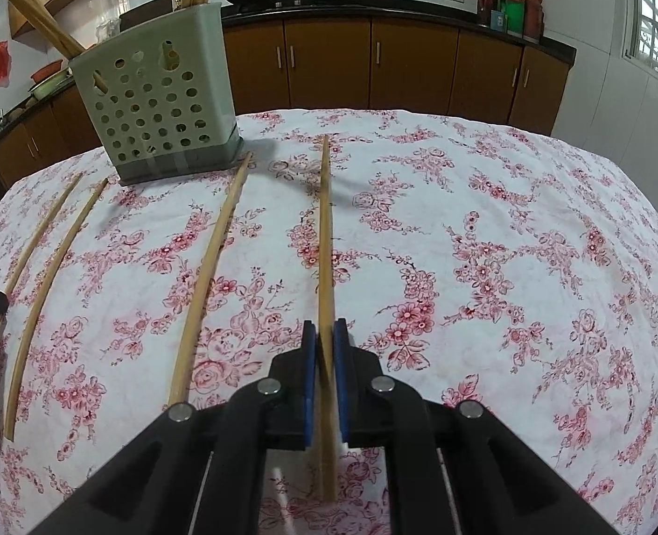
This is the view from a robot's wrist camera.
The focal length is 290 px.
[request] How far back is the point at (x=366, y=83) relative to the point at (x=157, y=46), as seen by the camera? Report lengths in centimeters. A rough figure will do. Just the number.
[reply] 98
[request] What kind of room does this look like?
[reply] It looks like a kitchen, with dark-topped wooden cabinets along the wall.
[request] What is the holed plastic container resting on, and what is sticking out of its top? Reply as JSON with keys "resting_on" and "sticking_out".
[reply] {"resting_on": "floral tablecloth", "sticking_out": "wooden sticks"}
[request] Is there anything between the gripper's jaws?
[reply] Yes, a long, thin wooden stick lies between the jaws.
